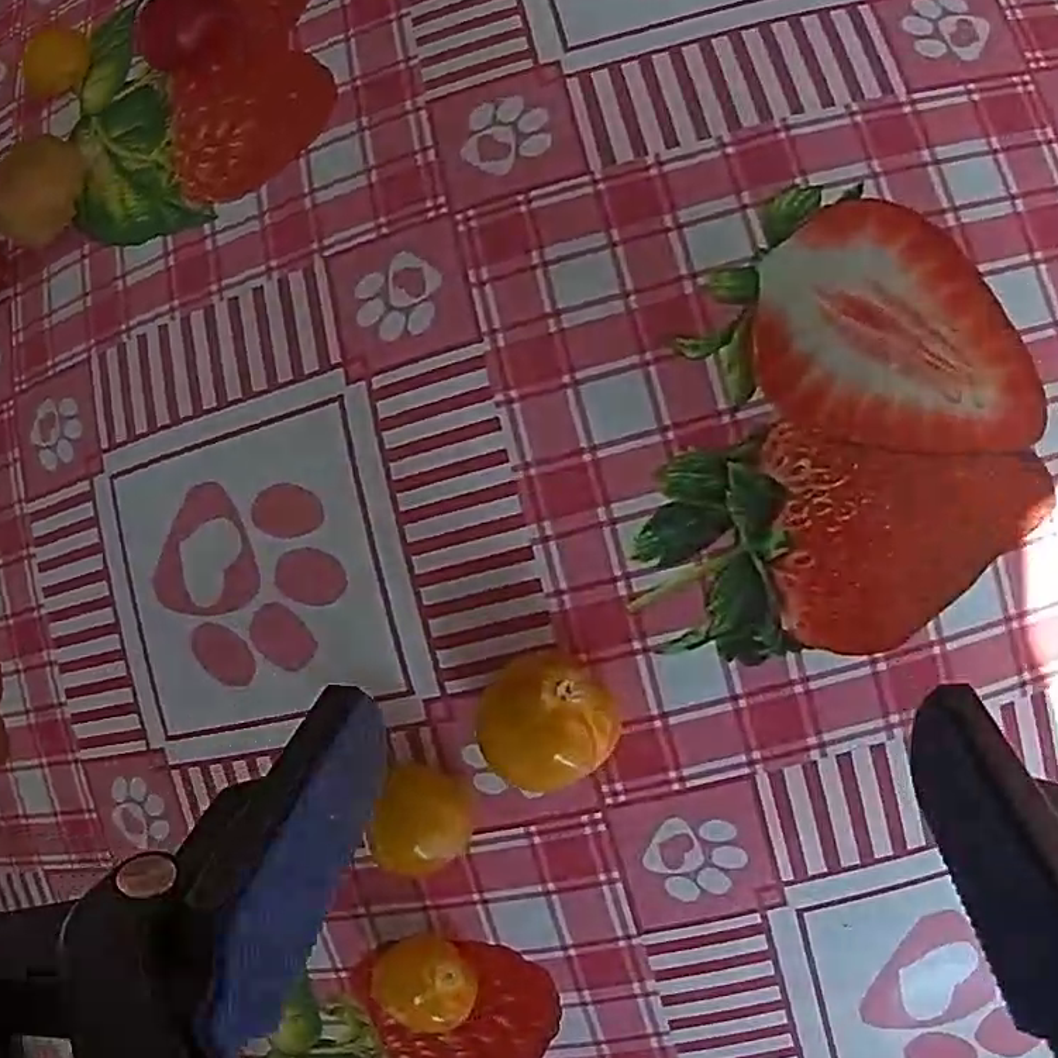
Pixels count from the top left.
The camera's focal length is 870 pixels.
[request] Which way should the wrist shift in the image, right or left, to go from hovering above the yellow-orange tomato at (544, 712) to hovering above the red fruit at (881, 344)?
[1] right
[2] left
[reply] 1
[request] Suppose the yellow-orange tomato at (544, 712) gets towed away from the red fruit at (881, 344). Which side of the yellow-orange tomato at (544, 712) is at the front, right or left?
[1] right
[2] left
[reply] 2
[request] If claim one is that the red fruit at (881, 344) is narrower than the yellow-orange tomato at (544, 712) and claim two is that the red fruit at (881, 344) is wider than the yellow-orange tomato at (544, 712), which is accurate, claim two or claim one?
[1] claim one
[2] claim two
[reply] 2
[request] If you rescaled a life-size picture of the yellow-orange tomato at (544, 712) to the real size of the red fruit at (881, 344), would it get smaller?
[1] no
[2] yes
[reply] 1
[request] In a y-up frame laid over the photo, is the y component of the offset vector from the red fruit at (881, 344) toward the yellow-orange tomato at (544, 712) negative or positive?
[1] negative
[2] positive
[reply] 1
